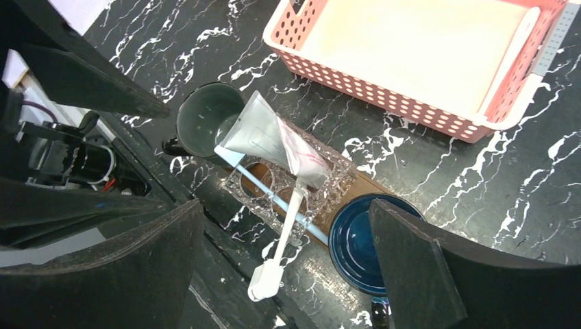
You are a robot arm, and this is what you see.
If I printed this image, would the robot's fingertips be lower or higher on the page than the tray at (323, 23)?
The robot's fingertips are lower in the image.
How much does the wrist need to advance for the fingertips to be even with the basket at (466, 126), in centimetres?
Looks like 14.7 cm.
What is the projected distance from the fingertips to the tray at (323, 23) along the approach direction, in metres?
It's 0.367 m.
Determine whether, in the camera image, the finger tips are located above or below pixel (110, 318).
In the camera image, the finger tips are above pixel (110, 318).
